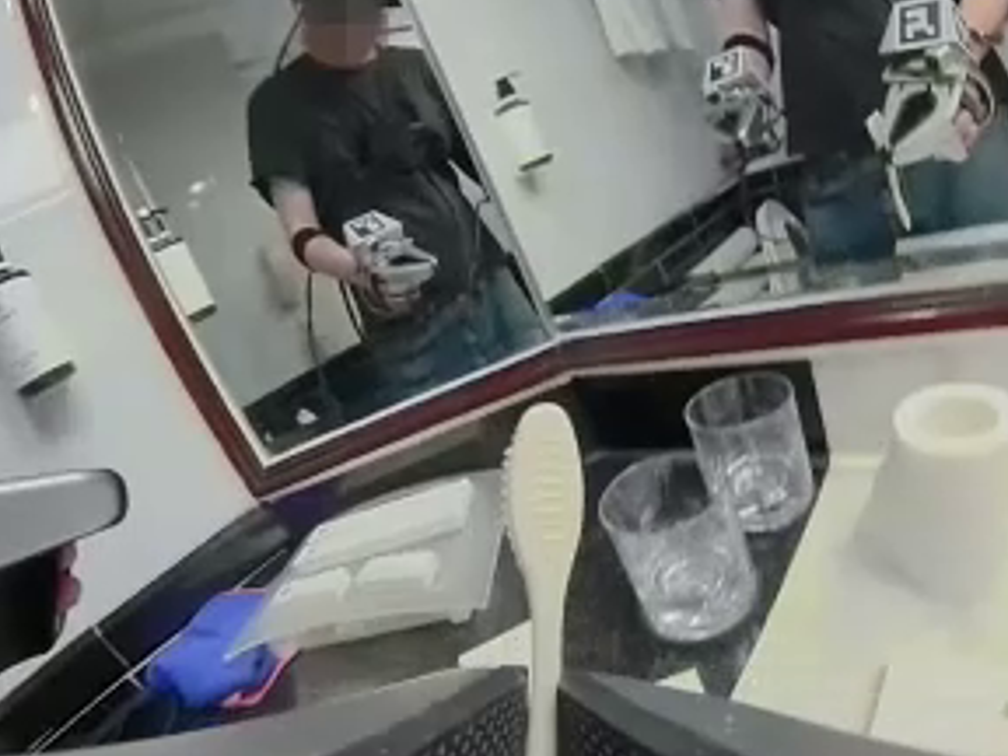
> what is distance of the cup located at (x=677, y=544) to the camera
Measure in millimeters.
Approx. 272 mm
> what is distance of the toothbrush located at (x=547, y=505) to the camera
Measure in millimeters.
Approx. 111 mm
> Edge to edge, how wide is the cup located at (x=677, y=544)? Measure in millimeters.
Approx. 66 mm
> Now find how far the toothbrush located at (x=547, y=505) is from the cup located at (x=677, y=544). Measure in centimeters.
Approx. 18.5 cm
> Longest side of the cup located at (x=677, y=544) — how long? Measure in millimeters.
Approx. 114 mm
